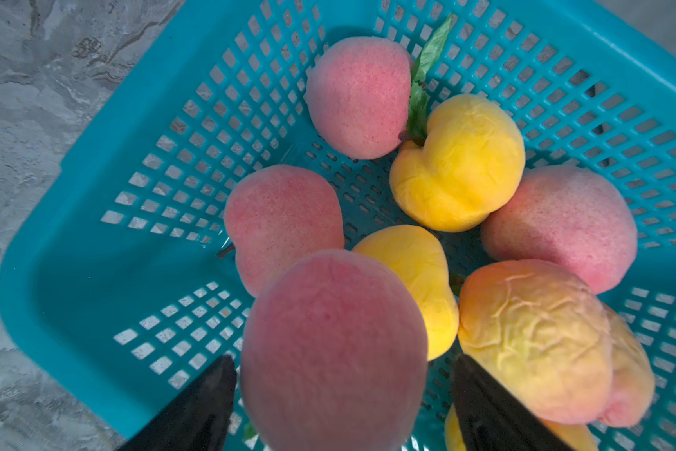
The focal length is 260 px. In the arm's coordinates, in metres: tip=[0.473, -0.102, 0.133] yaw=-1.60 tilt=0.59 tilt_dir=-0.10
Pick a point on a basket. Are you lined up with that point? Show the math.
Basket: at (77, 284)
Going straight down, the gripper lands at: (346, 371)
Offset right in the image ≈ -0.124 m
Offset up in the image ≈ 0.027 m
Image right, in the arm's axes = (cos(yaw), sin(yaw)) = (cos(-1.60), sin(-1.60)) = (-0.029, -1.000)
Image up, in the arm's axes = (-sin(yaw), cos(yaw)) = (1.000, -0.029)
Move = offset right * image right + offset up * image up = -0.124 * (-0.029, -1.000) + 0.027 * (1.000, -0.029) = (0.031, 0.123) m
Goal = tip + move = (0.473, -0.102) + (0.031, 0.123) = (0.504, 0.021) m
Length of the move = sqrt(0.031^2 + 0.123^2) = 0.127 m
Lined up (within 0.02 m)? 0.127 >= 0.02, so no
